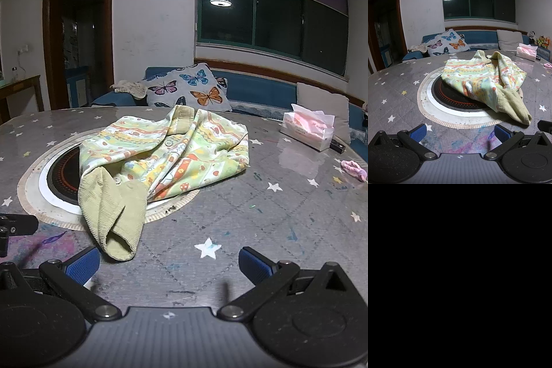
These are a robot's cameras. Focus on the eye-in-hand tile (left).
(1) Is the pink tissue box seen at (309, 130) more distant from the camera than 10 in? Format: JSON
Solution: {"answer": true}
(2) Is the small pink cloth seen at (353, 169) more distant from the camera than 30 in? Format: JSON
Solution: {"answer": false}
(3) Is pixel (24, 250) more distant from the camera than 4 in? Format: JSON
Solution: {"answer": true}
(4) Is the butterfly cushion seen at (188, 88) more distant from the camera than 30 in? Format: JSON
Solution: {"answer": true}
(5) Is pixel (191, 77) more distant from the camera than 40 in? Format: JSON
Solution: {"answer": true}
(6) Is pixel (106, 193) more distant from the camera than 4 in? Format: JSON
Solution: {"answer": true}
